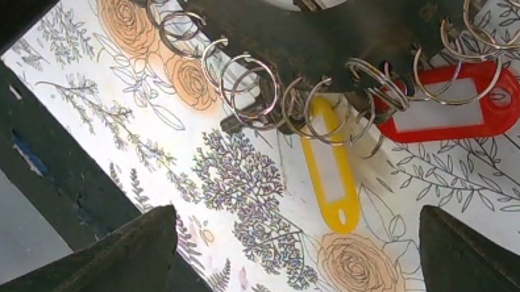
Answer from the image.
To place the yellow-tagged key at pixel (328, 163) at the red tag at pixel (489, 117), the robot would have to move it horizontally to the right in the image.
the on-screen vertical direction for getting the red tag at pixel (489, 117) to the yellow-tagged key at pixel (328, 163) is down
